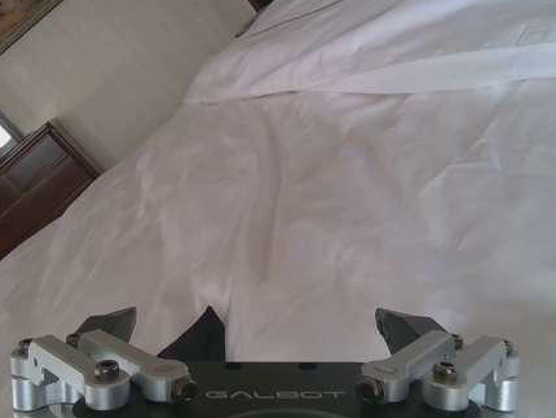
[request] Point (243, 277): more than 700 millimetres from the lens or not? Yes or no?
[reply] No.
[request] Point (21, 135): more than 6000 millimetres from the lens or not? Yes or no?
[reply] No.
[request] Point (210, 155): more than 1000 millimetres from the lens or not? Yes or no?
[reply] No.
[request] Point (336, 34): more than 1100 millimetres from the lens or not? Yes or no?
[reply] No.
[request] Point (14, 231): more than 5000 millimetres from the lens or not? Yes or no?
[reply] No.
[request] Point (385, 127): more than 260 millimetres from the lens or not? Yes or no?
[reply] Yes.
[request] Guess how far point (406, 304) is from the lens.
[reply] Roughly 314 millimetres.
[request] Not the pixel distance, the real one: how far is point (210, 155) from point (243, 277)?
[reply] Roughly 452 millimetres.
